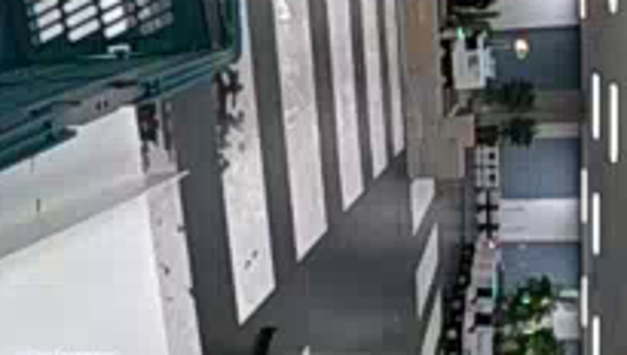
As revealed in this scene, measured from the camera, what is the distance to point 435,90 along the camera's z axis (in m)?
7.081

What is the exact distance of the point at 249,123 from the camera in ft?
9.131

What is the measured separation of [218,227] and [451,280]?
8094 millimetres

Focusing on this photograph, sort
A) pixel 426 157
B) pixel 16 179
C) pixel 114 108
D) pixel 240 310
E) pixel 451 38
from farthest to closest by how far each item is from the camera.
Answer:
pixel 451 38 → pixel 426 157 → pixel 240 310 → pixel 16 179 → pixel 114 108

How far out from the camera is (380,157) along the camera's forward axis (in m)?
5.307

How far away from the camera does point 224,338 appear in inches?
98.78

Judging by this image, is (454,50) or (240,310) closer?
(240,310)

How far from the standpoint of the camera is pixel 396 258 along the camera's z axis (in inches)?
228.25

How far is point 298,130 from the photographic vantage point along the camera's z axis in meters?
3.382

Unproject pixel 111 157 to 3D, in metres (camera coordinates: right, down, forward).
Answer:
(-0.172, -0.017, 0.589)

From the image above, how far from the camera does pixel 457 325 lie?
30.147 ft

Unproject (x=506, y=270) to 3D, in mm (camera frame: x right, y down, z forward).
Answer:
(3559, 1718, 11965)

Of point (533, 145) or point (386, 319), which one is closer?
point (386, 319)

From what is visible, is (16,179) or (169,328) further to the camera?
(169,328)

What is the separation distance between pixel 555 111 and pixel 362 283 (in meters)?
8.124

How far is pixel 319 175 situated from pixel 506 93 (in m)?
8.862

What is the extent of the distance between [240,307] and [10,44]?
2.275 m

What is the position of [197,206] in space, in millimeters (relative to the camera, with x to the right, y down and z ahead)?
(-391, 99, 2321)

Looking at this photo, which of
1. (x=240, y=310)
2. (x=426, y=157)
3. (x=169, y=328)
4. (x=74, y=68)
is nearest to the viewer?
(x=74, y=68)

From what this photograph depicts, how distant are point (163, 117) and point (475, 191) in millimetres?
10546

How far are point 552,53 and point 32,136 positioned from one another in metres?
12.166

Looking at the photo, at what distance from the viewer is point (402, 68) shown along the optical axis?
250.67 inches

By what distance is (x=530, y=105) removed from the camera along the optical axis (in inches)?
457.20
